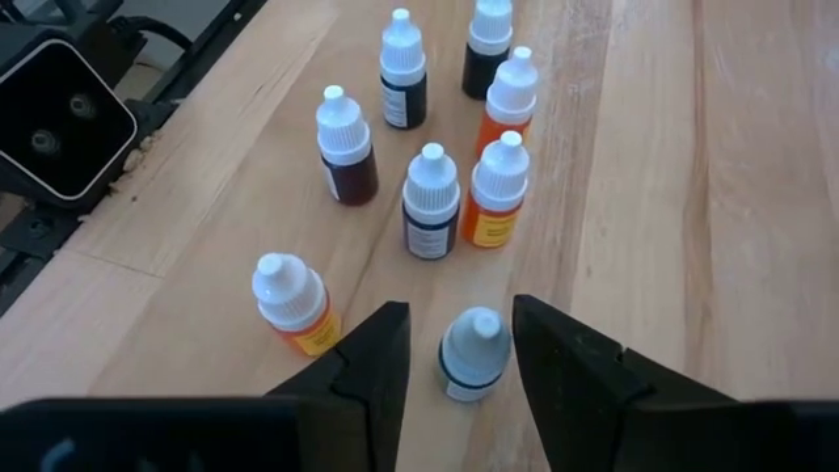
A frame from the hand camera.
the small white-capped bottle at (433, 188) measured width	0.017 meters
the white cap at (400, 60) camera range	0.158 meters
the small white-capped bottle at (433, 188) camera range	0.123 meters
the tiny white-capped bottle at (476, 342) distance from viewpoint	0.097 meters
